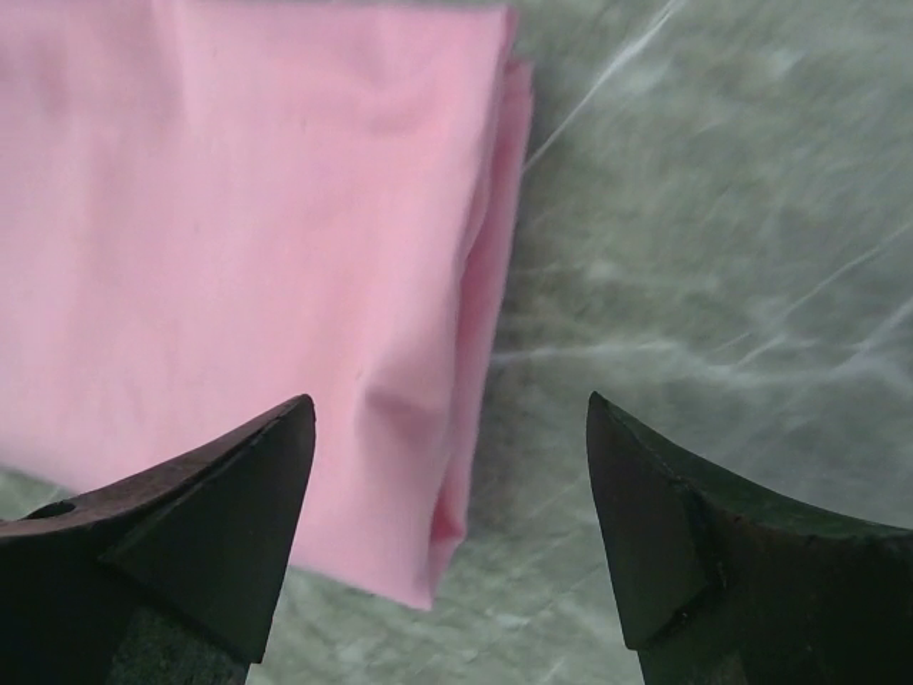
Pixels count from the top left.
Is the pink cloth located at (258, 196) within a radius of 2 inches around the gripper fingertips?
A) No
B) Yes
A
